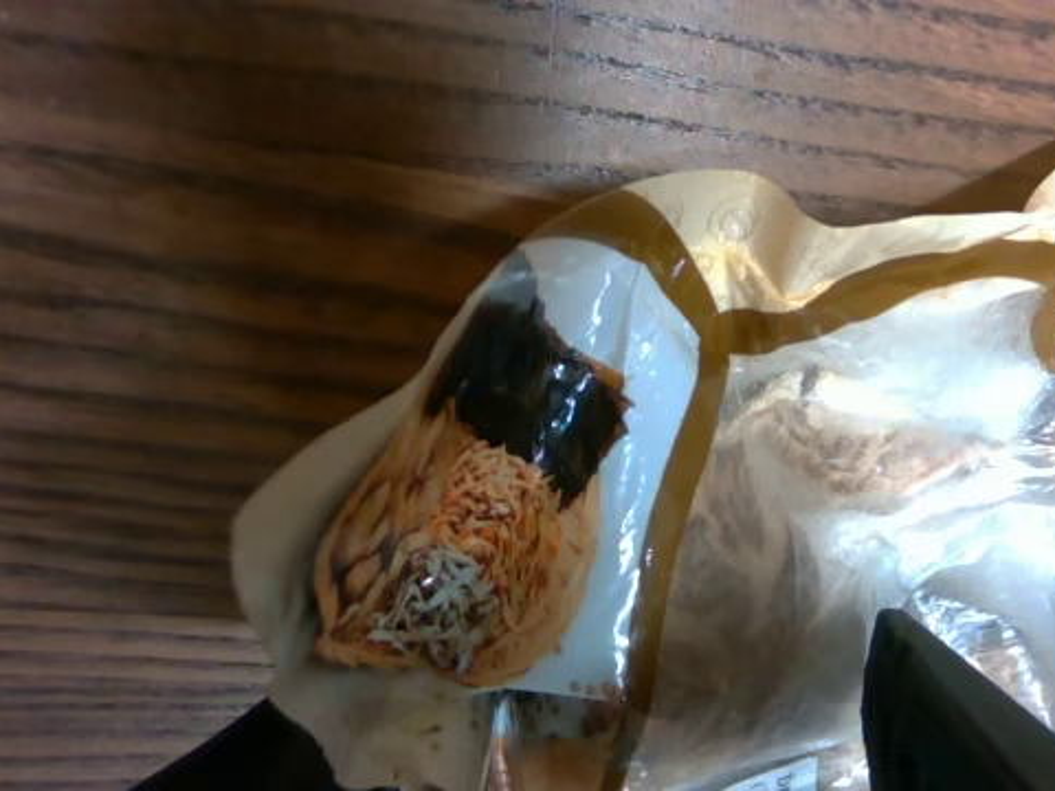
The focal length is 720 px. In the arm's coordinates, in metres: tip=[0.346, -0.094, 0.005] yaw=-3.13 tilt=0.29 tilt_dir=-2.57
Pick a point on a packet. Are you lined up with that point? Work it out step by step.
Packet: at (779, 420)
Spot straight below the gripper: (626, 651)
Gap right in the image ≈ 0.021 m
Gap up in the image ≈ 0.030 m
Image right, in the arm's axes = (cos(yaw), sin(yaw)) = (cos(-3.13), sin(-3.13)) = (-1.000, -0.012)
Image up, in the arm's axes = (-sin(yaw), cos(yaw)) = (0.012, -1.000)
Move = gap right * image right + gap up * image up = 0.021 * (-1.000, -0.012) + 0.030 * (0.012, -1.000) = (-0.021, -0.030) m
New position = tip + move = (0.346, -0.094) + (-0.021, -0.030) = (0.325, -0.124) m
Length of the move = sqrt((-0.021)^2 + (-0.030)^2) = 0.037 m
Lined up (within 0.02 m)? 0.037 >= 0.02, so no
